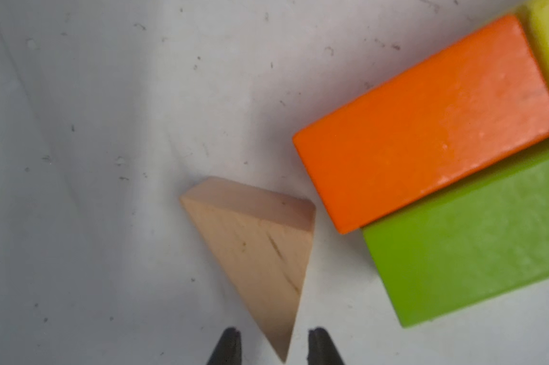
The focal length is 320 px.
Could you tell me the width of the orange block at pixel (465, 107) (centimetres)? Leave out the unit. 2.9
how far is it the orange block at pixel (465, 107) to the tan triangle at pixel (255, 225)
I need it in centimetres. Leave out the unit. 6.2
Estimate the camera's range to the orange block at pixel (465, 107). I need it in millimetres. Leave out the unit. 79
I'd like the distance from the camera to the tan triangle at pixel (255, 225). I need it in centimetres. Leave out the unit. 9.2
